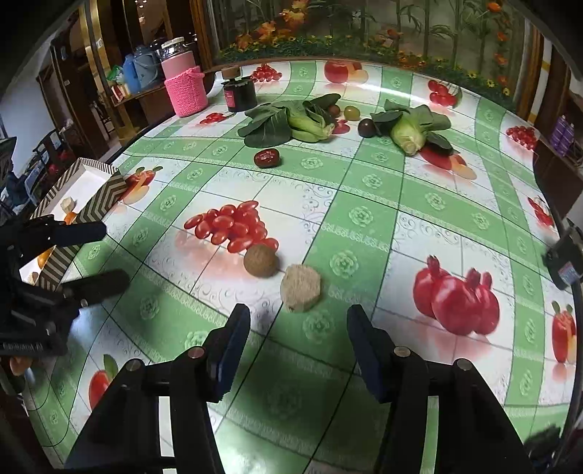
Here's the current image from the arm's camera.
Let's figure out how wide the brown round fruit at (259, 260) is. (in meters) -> About 0.024 m
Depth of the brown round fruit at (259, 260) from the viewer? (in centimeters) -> About 14.4 cm
